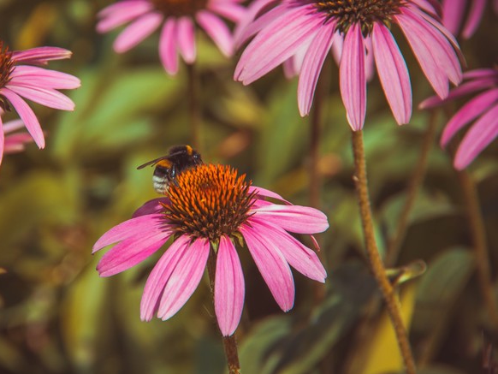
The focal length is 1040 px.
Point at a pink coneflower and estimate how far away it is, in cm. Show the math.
Position in the image: (216, 234)
Endpoints: (92, 252), (327, 228)
Span in the image = sqrt((327 - 92)^2 + (252 - 228)^2) = 236 px
Actual span ≈ 8.2 cm
Distance = focal length * actual span / span in the image = 1040 * 8.2 / 236 = 36.1 cm
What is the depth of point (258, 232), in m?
0.36
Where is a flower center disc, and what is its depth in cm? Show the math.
Position in the image: (209, 202)
Endpoints: (166, 210), (253, 194)
Span in the image = sqrt((253 - 166)^2 + (210 - 194)^2) = 88 px
Actual span ≈ 3.2 cm
Distance = focal length * actual span / span in the image = 1040 * 3.2 / 88 = 37.8 cm
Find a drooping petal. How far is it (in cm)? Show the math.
Position in the image: (353, 78)
Endpoints: (352, 25), (355, 130)
Span in the image = sqrt((355 - 352)^2 + (130 - 25)^2) = 105 px
Actual span ≈ 3.7 cm
Distance = focal length * actual span / span in the image = 1040 * 3.7 / 105 = 36.6 cm
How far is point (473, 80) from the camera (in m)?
0.45
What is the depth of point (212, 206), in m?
0.37
